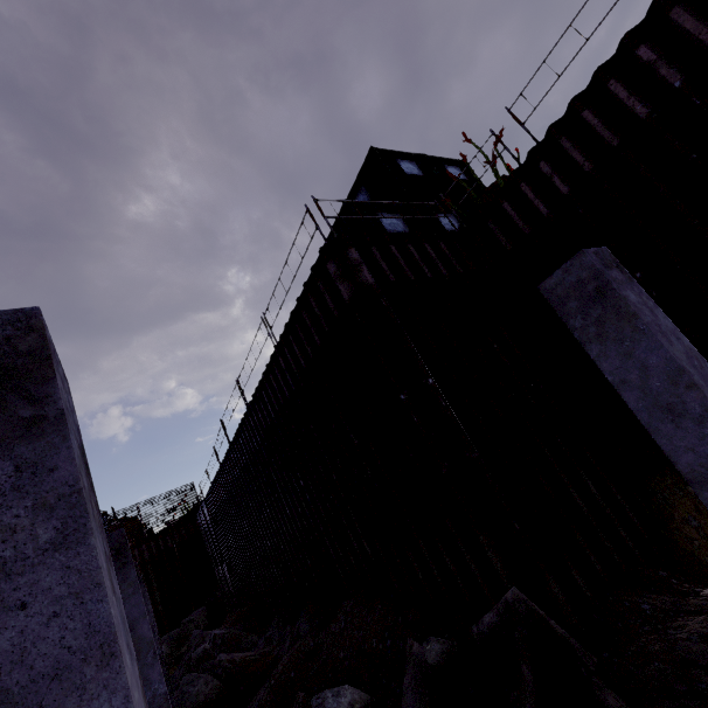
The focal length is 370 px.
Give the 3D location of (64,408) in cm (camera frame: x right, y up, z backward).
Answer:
(-98, -19, -128)

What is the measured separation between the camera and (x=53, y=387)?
1.26 metres

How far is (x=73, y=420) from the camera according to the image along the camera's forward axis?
1.49 m

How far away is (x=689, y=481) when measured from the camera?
3.52 m

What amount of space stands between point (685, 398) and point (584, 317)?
1148mm

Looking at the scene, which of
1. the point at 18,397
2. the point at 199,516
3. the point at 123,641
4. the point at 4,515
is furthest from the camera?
the point at 199,516

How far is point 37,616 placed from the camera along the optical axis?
38.2 inches

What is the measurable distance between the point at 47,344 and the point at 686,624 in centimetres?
683

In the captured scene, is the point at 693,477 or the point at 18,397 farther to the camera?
the point at 693,477

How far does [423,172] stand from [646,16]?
7666 mm

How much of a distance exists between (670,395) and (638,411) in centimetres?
33

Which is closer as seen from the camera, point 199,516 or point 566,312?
point 566,312

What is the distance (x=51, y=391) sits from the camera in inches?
49.1

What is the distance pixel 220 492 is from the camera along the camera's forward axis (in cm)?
1933

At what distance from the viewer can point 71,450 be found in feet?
3.89

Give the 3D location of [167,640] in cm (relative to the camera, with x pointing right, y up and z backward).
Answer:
(-883, -1361, -1763)

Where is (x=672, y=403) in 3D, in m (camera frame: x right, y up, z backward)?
(3.02, -0.47, -3.51)

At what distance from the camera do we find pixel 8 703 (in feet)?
2.88

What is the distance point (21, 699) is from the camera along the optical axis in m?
0.89

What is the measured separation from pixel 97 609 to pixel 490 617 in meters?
4.02

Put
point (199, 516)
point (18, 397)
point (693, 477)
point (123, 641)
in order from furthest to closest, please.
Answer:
point (199, 516)
point (693, 477)
point (18, 397)
point (123, 641)

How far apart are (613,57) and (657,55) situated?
713 millimetres

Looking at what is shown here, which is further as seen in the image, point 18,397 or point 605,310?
point 605,310
